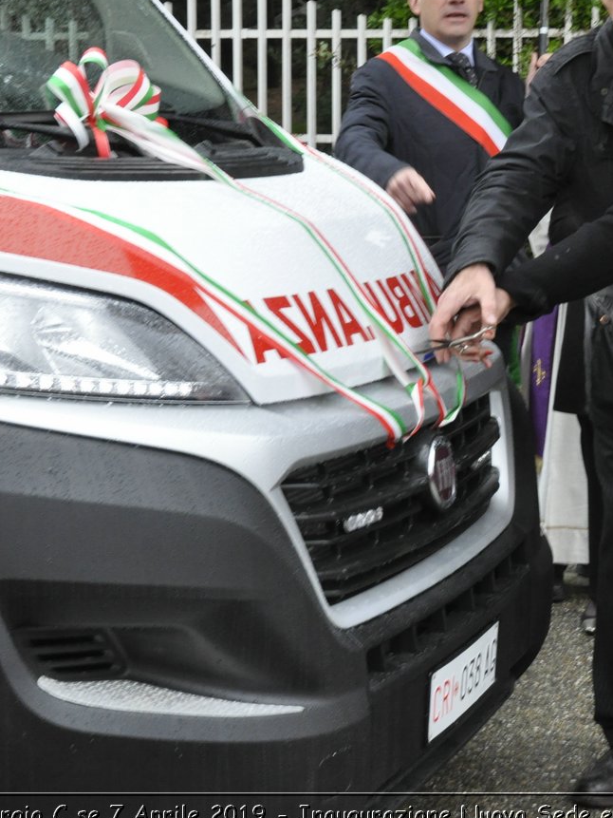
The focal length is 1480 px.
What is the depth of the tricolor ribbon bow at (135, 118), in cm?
260.5
